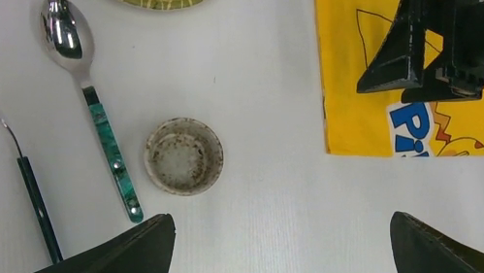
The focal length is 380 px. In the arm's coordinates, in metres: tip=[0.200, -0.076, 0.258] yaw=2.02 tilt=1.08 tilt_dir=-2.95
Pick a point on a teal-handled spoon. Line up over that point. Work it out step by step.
Teal-handled spoon: pixel (67, 35)
Going straight down, the gripper lands at: (177, 226)
Error right in the image ≈ -0.105 m
Error up in the image ≈ 0.163 m
Image right, in the arm's axes = (cos(yaw), sin(yaw)) = (cos(2.02), sin(2.02)) = (-0.434, 0.901)
Image up, in the arm's axes = (-sin(yaw), cos(yaw)) = (-0.901, -0.434)
Move = error right · image right + error up · image up = -0.105 · (-0.434, 0.901) + 0.163 · (-0.901, -0.434) = (-0.101, -0.165) m
Target = tip + move = (0.200, -0.076) + (-0.101, -0.165) = (0.099, -0.241) m
Distance to move = √((-0.101)² + (-0.165)²) = 0.193 m
Lined up before moving (within 0.02 m)? 0.193 ≥ 0.02, so no
